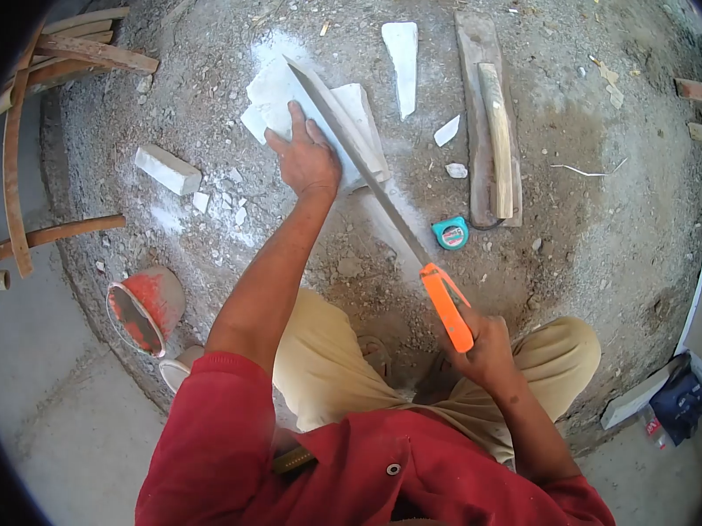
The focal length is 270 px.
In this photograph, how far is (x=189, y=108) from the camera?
52.4 centimetres

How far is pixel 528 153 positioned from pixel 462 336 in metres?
0.414

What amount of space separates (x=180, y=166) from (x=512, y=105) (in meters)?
0.768

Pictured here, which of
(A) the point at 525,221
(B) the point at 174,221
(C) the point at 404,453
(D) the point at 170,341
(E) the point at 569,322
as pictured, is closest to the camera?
(C) the point at 404,453

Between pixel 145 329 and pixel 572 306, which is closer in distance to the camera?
pixel 572 306

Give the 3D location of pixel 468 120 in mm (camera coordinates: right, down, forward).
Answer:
(224, -282, 440)

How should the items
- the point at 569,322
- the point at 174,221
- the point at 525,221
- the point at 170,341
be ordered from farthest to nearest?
the point at 170,341
the point at 174,221
the point at 525,221
the point at 569,322

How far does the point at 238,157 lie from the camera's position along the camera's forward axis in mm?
581

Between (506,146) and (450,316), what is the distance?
12.73 inches

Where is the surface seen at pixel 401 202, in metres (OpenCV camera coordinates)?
(0.102, -0.126, 0.542)

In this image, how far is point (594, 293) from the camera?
0.494m

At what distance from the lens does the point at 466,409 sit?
401 mm

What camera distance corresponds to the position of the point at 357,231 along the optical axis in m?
0.591

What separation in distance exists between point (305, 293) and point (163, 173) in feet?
1.694

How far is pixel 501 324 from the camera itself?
28.6 centimetres

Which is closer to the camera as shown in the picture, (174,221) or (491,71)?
(491,71)

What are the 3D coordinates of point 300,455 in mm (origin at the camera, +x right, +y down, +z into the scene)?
(-56, 194, 218)

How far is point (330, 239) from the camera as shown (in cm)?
61.7

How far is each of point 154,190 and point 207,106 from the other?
1.065 feet

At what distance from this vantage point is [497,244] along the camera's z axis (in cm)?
52.1

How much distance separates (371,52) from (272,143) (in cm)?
30.2

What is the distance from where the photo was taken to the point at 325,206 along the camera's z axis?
1.221ft

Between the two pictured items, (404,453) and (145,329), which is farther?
(145,329)
